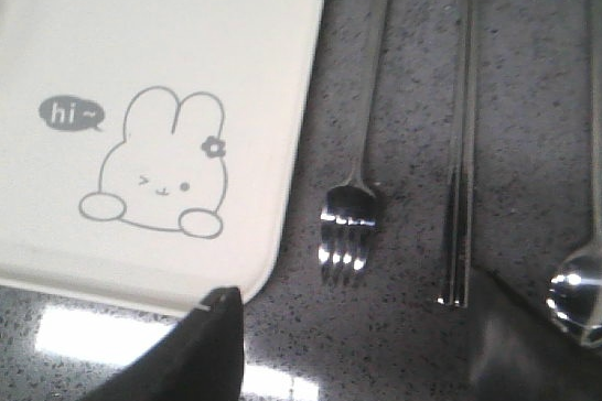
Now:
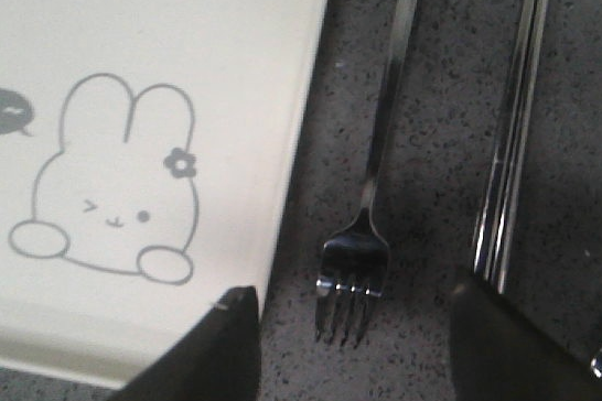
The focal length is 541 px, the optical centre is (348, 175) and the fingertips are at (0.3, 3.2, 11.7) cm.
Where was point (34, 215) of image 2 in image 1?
[100, 188]
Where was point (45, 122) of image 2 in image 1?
[113, 121]
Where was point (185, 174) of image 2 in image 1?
[217, 155]
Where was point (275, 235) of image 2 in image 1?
[285, 201]
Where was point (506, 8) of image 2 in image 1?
[449, 35]
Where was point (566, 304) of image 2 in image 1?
[524, 249]
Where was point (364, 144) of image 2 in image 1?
[352, 131]
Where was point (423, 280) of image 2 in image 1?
[407, 233]
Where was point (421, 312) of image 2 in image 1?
[407, 258]
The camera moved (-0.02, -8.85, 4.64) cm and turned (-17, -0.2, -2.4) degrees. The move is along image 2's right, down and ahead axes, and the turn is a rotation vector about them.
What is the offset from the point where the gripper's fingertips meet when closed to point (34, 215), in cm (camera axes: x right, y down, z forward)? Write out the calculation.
In image 1: (100, 188)
Lens distortion: small
With the camera's turn undone = (100, 188) rotated by (17, 0.2, 2.4) degrees = (95, 13)
Shift in y = 13 - 215 = -202 px
Pixels from centre = 13 - 175 = -162 px
Depth = (focal length × move down - pixels from centre × move ahead) / shift = (541 × (-8.85) - (-162) × 4.64) / (-202) = (-4787.85 - (-751.68)) / (-202) = -4036.17 / (-202) = 20.0 cm
Right of the camera ≈ -11.4 cm
Down from the camera ≈ 1.5 cm
From the fingertips = (right, down, depth) - fingertips = (-11.4, 1.5, 20.0) - (0.3, 3.2, 11.7) = (-11.7, -1.7, 8.3) cm
Between the fingers? no
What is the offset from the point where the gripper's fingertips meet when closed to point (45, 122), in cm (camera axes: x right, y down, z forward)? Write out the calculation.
In image 1: (113, 121)
Lens distortion: small
With the camera's turn undone = (113, 121) rotated by (17, 0.2, 2.4) degrees = (102, -62)
Shift in y = -62 - 122 = -184 px
Pixels from centre = -62 - 175 = -237 px
Depth = (focal length × move down - pixels from centre × move ahead) / shift = (541 × (-8.85) - (-237) × 4.64) / (-184) = (-4787.85 - (-1099.68)) / (-184) = -3688.17 / (-184) = 20.0 cm
Right of the camera ≈ -11.0 cm
Down from the camera ≈ -1.9 cm
From the fingertips = (right, down, depth) - fingertips = (-11.0, -1.9, 20.0) - (0.3, 3.2, 11.7) = (-11.3, -5.1, 8.3) cm
Between the fingers? no
